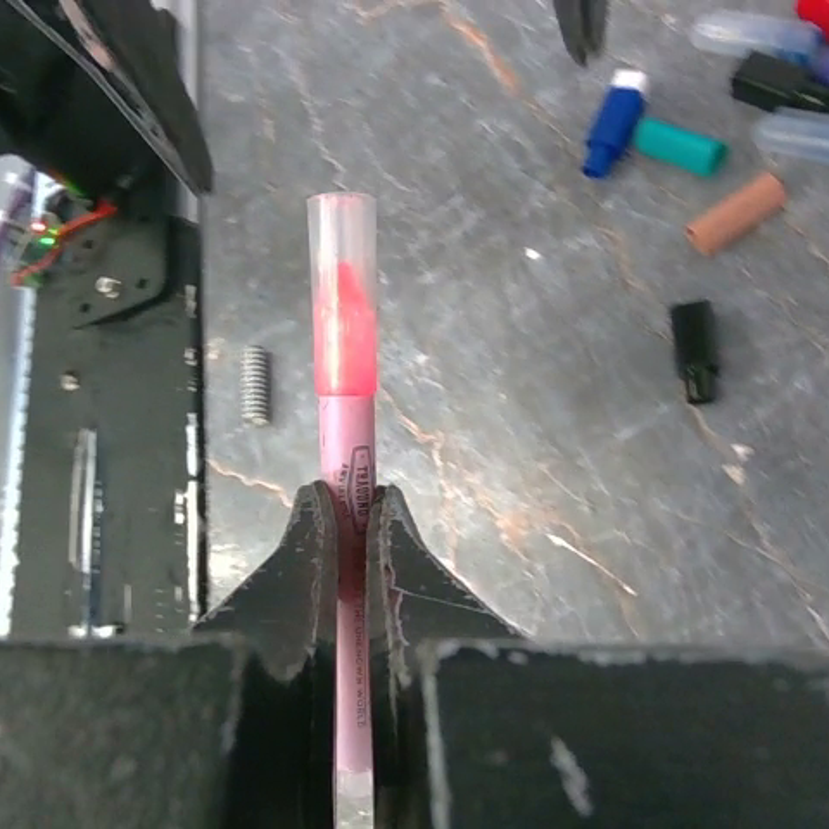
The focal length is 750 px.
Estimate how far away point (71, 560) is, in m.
0.36
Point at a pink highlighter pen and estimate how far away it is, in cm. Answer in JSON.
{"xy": [341, 211], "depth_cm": 14.4}
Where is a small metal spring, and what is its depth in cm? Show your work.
Pixel: (254, 384)
Opposite edges: (255, 346), (255, 425)
Size in pixels = 425 − 346 = 79 px
Real size ≈ 3.7 cm
Distance from the camera = focal length × real size / size in pixels = 750 × 3.7 / 79 = 35.1 cm
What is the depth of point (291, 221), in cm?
35.5
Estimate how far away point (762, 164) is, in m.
0.26
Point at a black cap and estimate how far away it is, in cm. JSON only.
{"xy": [774, 85], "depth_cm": 25.3}
